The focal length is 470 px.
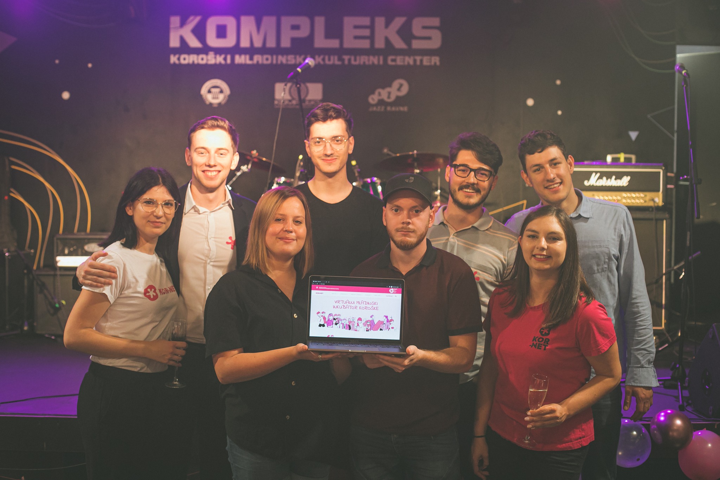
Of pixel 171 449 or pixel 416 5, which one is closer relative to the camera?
pixel 171 449

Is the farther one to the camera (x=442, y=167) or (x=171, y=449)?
(x=442, y=167)

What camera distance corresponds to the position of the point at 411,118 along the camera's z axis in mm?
6230

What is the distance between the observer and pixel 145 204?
2289 millimetres

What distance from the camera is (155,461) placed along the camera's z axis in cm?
224

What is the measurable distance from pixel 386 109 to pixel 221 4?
254cm

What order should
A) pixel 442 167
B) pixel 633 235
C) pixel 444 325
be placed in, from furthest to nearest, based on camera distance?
1. pixel 442 167
2. pixel 633 235
3. pixel 444 325

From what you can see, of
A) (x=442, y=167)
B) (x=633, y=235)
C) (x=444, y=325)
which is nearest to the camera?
(x=444, y=325)

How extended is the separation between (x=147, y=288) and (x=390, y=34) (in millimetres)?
5031

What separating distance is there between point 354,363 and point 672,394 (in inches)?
121

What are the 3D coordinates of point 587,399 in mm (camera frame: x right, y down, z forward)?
(893, 626, 1849)

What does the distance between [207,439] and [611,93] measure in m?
6.21

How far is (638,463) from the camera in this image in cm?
294

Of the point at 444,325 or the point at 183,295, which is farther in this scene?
the point at 183,295

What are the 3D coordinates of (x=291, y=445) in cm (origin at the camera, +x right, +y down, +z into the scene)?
(-27, 82, 188)

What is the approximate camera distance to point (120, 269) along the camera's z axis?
7.17 ft

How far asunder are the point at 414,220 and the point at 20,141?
6.39 meters

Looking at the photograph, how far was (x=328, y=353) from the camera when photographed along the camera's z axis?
1785 millimetres

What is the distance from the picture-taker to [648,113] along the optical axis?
6121 mm

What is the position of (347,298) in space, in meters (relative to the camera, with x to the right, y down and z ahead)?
(-0.05, 0.24, 1.91)

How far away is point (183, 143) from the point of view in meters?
6.27

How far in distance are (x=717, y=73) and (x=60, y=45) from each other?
345 inches

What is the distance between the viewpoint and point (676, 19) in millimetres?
6082
